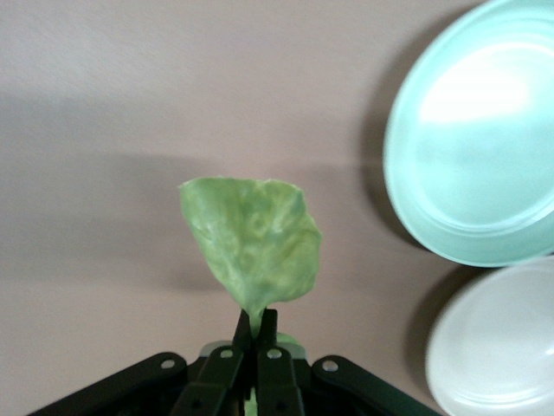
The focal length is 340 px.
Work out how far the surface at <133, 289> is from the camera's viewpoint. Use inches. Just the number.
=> 11.5
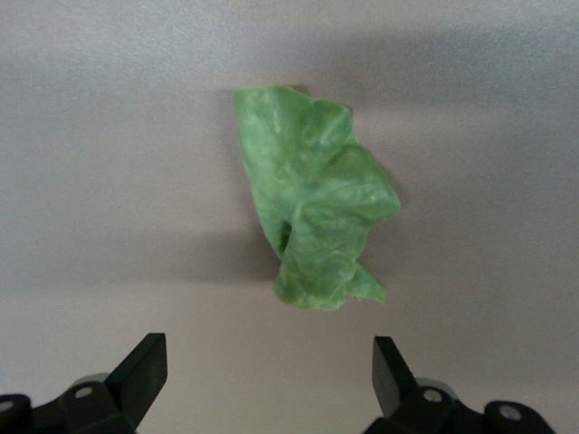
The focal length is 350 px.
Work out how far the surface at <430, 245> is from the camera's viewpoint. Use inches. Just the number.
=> 8.3
